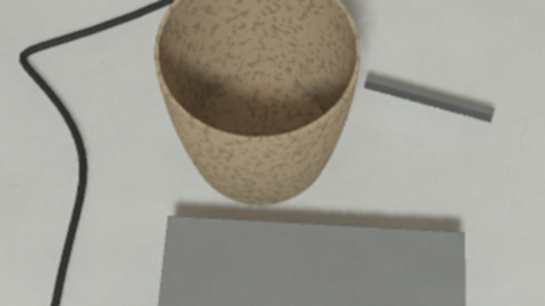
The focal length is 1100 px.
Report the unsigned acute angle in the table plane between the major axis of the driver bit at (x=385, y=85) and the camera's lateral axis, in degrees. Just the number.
18
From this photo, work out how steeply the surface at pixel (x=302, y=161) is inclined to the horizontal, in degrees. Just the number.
84
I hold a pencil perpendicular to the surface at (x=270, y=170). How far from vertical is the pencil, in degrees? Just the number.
85
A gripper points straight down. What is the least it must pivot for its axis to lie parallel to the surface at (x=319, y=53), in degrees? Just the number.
7
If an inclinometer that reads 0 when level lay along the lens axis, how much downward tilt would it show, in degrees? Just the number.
62
